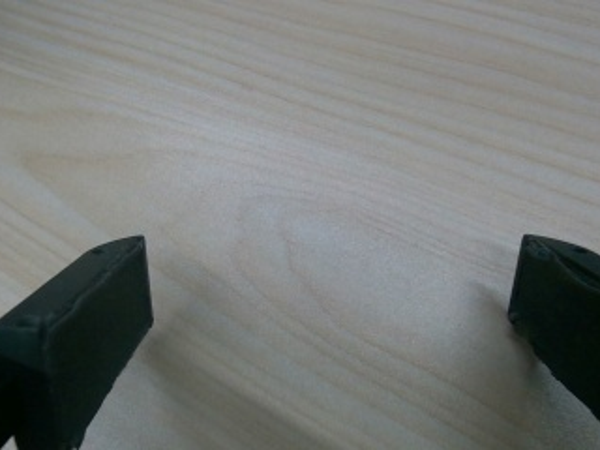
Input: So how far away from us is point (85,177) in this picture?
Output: The camera sees point (85,177) at a depth of 12.4 cm.
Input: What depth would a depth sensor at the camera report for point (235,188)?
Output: The depth of point (235,188) is 12.0 cm.
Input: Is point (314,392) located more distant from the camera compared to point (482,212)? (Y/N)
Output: N.
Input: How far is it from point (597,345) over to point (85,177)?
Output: The distance from point (597,345) to point (85,177) is 13.2 cm.
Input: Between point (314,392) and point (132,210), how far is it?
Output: Taking depth into account, point (132,210) and point (314,392) are 7.2 cm apart.
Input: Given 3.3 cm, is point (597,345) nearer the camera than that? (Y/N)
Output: N.
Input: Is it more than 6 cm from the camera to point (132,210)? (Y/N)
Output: Y.
